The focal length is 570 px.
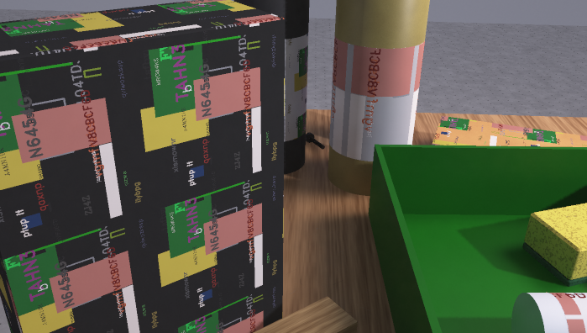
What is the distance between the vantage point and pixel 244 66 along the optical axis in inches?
11.99

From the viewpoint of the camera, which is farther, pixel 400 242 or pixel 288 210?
pixel 288 210

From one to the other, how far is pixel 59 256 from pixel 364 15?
0.343 m

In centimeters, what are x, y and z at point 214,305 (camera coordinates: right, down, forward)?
(-5.0, 8.7, 35.8)

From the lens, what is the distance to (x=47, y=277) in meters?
0.281

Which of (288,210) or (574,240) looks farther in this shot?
(288,210)

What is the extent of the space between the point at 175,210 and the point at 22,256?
78 millimetres

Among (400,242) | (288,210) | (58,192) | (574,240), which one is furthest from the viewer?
(288,210)

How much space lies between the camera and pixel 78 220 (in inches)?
11.01

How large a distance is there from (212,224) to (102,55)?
118mm

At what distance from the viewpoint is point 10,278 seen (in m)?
0.270

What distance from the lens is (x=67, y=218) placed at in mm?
276

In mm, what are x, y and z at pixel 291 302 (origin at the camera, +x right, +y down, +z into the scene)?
(-1, 106, 442)

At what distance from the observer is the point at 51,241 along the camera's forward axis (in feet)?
0.903

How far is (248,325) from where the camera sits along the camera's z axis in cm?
38.4

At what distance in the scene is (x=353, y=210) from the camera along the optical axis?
0.566m

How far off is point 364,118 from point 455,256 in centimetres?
15.7

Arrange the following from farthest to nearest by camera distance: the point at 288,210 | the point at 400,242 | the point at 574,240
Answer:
the point at 288,210 > the point at 574,240 > the point at 400,242

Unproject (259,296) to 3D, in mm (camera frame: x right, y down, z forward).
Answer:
(-23, 87, 380)

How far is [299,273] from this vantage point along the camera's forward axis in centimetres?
47.5

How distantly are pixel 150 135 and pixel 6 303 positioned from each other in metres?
0.132

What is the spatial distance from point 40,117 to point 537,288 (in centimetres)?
38.9
